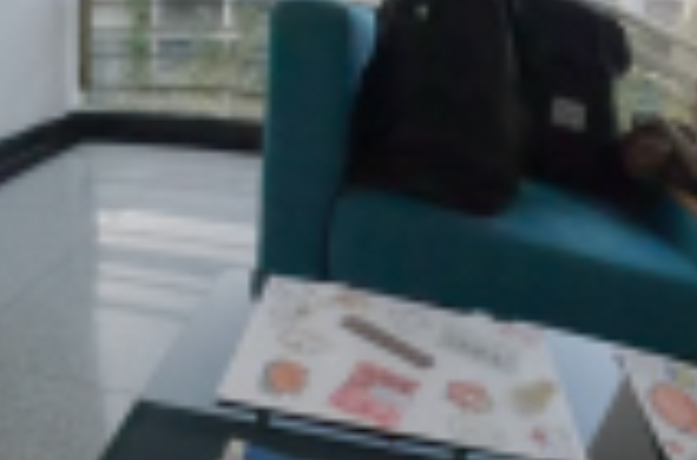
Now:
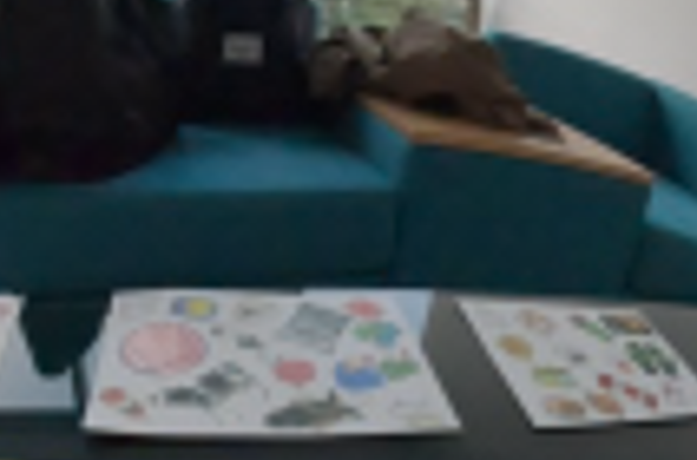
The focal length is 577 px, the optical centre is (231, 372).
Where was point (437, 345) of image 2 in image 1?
out of view
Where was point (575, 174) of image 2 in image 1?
out of view
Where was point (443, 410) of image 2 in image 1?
out of view
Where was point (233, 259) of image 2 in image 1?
[586, 322]
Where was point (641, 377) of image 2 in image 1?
out of view
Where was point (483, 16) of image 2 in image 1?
out of view
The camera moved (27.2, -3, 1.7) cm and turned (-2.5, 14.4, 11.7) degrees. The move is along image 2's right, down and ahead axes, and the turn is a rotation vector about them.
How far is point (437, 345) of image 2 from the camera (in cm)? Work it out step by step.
Match in image 1: out of view, so can't triangulate
Depth by eye ≈ 37.7 cm
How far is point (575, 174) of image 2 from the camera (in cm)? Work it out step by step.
Match in image 1: out of view, so can't triangulate
Depth by eye ≈ 69.0 cm
